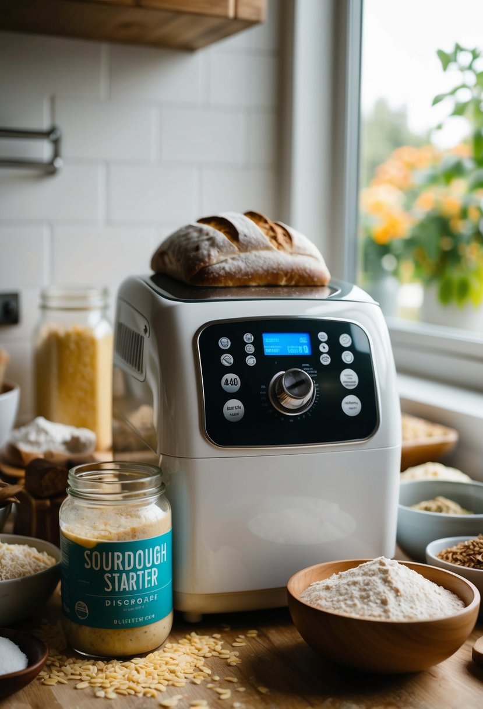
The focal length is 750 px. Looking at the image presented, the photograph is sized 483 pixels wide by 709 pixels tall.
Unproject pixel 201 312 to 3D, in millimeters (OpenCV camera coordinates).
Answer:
(-44, -46, 831)

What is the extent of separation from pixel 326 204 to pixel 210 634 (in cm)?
108

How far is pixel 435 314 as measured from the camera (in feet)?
5.22

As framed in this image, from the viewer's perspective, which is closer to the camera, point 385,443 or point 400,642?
point 400,642

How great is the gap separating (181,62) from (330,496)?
1.01 m

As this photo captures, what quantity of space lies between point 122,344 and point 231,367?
280 mm

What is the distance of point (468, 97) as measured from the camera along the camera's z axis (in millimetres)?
1410

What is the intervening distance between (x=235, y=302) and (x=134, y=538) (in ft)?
0.92

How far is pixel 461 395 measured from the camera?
137 cm

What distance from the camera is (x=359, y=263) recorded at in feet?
5.60

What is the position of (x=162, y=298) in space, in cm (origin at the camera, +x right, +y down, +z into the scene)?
(-9, -6, 87)

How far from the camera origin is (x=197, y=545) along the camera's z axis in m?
0.81

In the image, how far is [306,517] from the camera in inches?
33.4

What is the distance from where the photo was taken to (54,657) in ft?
2.52

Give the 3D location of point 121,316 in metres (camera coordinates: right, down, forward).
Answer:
(-0.17, -0.05, 1.08)

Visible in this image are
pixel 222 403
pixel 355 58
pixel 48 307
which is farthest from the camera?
pixel 355 58

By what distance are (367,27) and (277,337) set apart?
1041 mm

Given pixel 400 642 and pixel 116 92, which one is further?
pixel 116 92

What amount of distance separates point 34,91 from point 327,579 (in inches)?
41.2

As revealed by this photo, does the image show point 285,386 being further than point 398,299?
No

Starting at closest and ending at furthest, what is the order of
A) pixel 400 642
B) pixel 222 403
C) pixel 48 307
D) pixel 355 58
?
pixel 400 642
pixel 222 403
pixel 48 307
pixel 355 58

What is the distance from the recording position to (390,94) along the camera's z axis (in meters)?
1.59

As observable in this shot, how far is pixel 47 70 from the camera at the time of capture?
1.39 m
